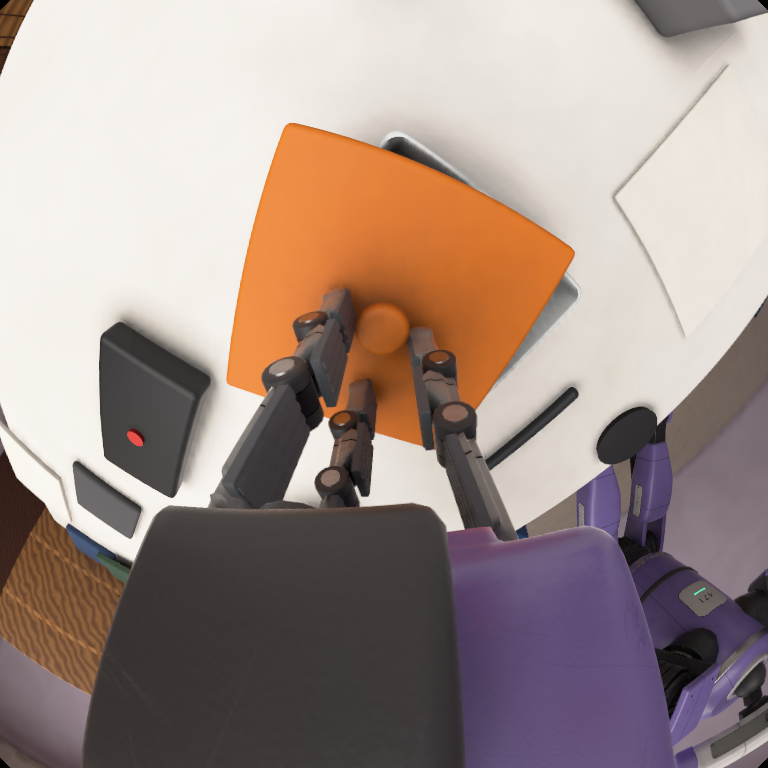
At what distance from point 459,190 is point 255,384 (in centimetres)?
15.4

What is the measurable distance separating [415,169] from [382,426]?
14.8 centimetres

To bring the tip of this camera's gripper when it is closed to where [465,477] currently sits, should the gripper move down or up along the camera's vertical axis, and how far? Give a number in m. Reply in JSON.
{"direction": "down", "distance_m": 0.033}

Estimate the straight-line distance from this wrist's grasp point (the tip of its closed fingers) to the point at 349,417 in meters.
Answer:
0.03

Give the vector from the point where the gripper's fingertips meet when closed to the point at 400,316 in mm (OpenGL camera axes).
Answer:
(6, 24, 11)

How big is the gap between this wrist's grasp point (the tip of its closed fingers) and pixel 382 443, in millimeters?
173

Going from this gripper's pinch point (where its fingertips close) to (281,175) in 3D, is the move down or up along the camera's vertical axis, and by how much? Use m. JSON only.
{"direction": "up", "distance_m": 0.087}

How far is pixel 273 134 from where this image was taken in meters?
0.16

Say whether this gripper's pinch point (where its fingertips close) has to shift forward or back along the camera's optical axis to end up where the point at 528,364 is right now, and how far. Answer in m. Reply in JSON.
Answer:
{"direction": "forward", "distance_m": 0.104}

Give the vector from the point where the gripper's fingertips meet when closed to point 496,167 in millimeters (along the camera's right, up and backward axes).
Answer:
(73, 136, -16)

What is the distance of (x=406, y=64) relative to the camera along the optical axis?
5.17 inches

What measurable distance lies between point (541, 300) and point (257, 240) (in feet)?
0.48

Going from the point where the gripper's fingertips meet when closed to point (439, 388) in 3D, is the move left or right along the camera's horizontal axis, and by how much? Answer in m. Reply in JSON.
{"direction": "right", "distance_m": 0.020}

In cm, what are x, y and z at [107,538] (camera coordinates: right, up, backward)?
(-78.2, -43.7, -60.0)

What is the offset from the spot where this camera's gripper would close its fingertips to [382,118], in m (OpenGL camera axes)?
(-0.002, 0.160, -0.001)

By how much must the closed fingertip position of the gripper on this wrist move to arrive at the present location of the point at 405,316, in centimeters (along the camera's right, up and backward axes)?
(0.9, 2.4, 0.9)

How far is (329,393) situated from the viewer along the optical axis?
10.5 centimetres

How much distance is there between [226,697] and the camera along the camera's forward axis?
0.041 ft

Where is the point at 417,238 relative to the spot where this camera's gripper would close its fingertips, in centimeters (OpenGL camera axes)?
(1.4, 6.0, 1.7)

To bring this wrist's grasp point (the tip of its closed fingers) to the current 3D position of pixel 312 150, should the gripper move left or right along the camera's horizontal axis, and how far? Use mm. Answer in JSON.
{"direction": "left", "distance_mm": 32}
